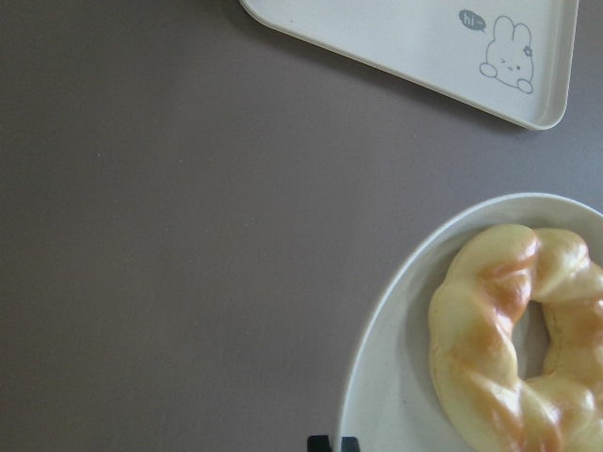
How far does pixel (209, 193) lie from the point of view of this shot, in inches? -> About 11.5 in
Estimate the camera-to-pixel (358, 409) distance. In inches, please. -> About 6.4 in
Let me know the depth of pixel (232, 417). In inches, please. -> About 11.3 in
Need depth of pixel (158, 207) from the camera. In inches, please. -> About 11.0 in
